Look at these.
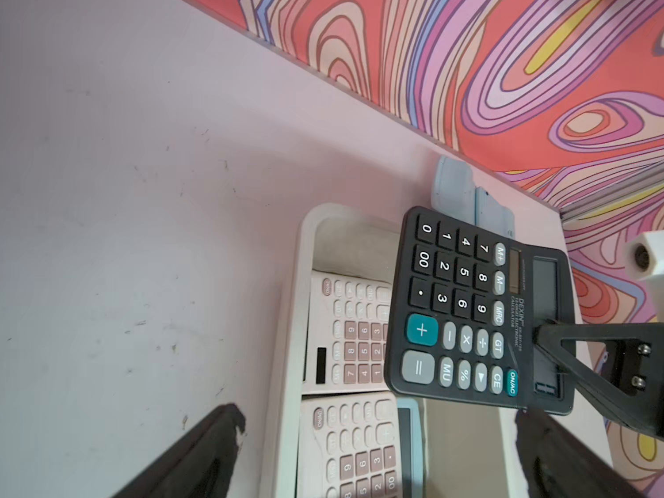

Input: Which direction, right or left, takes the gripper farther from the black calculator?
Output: Left.
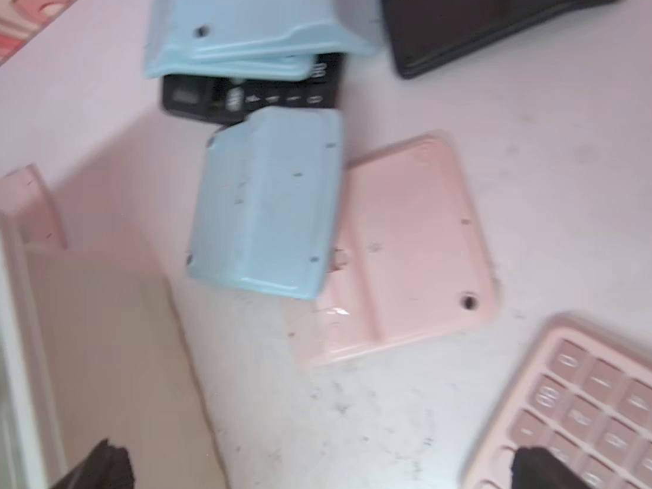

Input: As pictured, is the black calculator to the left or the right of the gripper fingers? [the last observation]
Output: Left.
